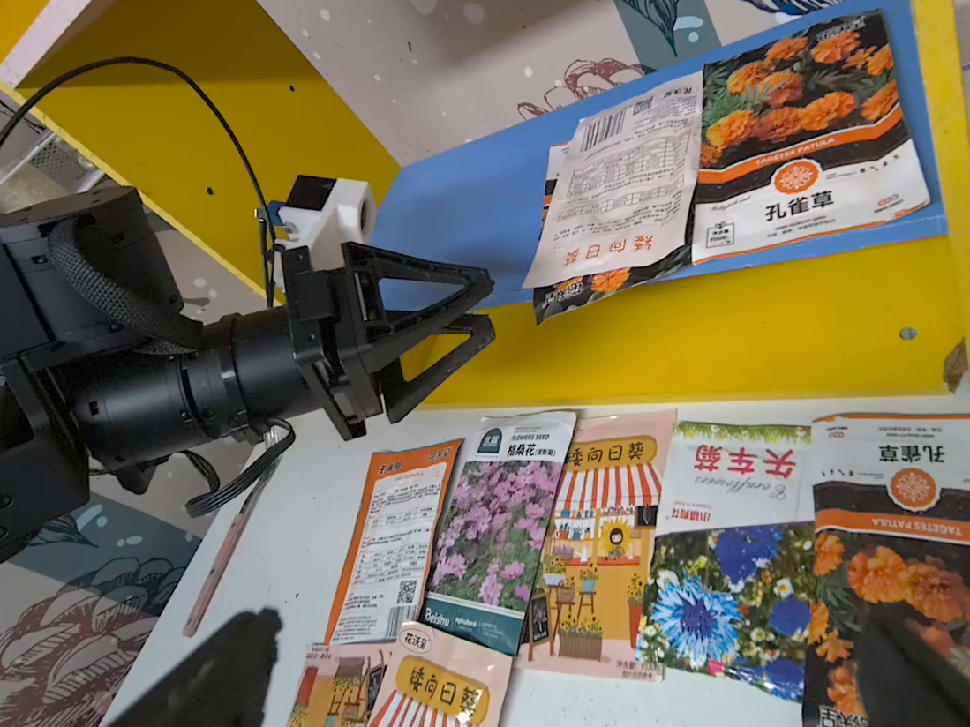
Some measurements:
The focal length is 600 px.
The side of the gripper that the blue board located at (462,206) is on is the left.
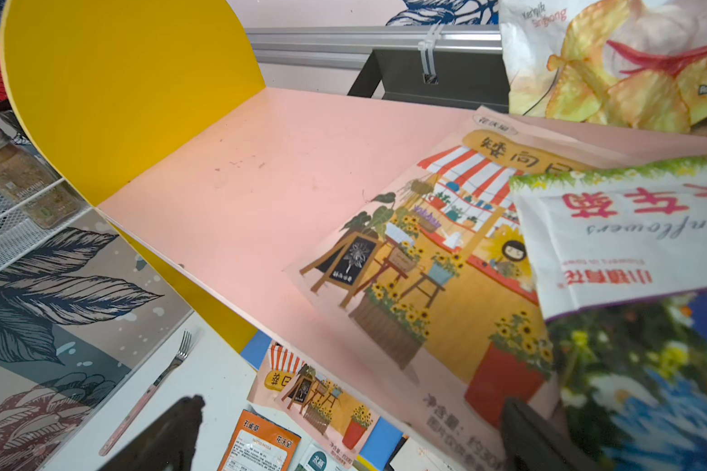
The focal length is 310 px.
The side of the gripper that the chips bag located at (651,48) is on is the right.
